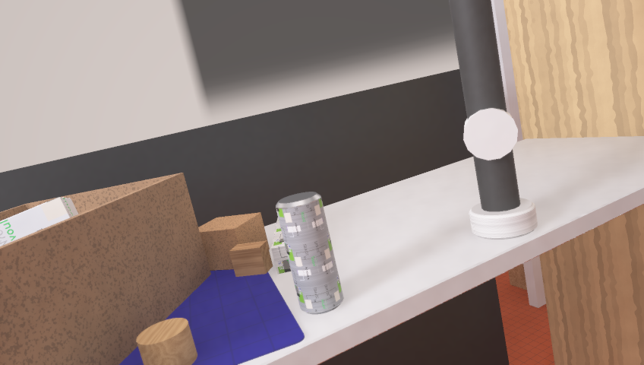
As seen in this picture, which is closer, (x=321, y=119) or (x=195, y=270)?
(x=195, y=270)

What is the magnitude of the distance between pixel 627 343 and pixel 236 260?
110.2cm

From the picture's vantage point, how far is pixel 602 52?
1.071 metres

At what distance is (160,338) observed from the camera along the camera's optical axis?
1.532ft

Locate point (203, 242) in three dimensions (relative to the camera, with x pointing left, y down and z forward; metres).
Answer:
(0.192, 0.098, 0.759)

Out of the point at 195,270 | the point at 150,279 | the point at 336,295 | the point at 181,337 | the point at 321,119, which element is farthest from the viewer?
the point at 321,119

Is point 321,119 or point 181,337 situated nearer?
point 181,337

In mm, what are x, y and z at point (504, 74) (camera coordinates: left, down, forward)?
(-739, -438, 1883)

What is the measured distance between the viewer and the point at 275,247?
68.2 centimetres

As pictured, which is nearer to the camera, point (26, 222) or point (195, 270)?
point (26, 222)

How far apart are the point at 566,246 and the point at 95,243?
122.8 cm

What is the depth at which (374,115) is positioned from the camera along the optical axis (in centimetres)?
135.8

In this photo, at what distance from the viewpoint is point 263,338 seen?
501 mm

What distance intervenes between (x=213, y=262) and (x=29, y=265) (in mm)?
351

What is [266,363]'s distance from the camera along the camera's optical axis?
1.498 ft

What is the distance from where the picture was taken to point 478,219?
64.3 centimetres

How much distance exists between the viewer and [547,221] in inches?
25.96

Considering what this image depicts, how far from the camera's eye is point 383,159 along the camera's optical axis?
1.383 metres

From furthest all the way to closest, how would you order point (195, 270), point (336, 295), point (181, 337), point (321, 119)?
point (321, 119)
point (195, 270)
point (336, 295)
point (181, 337)

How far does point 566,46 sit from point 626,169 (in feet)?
1.489

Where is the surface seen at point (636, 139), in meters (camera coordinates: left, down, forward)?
(-0.692, -0.095, 1.026)

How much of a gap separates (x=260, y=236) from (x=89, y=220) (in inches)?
12.63

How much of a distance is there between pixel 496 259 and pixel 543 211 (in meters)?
0.173
